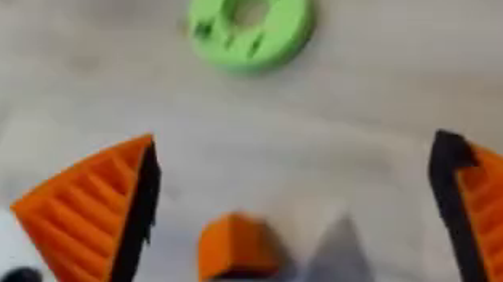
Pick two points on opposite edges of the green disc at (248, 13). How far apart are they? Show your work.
Real span ≈ 8.9 cm
Edges: (189, 13), (311, 13)
Apparent span = 311 - 189 = 122 px
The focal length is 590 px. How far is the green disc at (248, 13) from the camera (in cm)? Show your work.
Distance from the camera = focal length · real span / apparent span = 590 · 8.9 / 122 = 43.0 cm
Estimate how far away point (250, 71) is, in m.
0.414
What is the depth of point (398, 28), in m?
0.394
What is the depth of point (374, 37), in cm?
39.7
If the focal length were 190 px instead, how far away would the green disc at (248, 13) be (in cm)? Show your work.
Distance from the camera = focal length · real span / apparent span = 190 · 8.9 / 122 = 13.9 cm
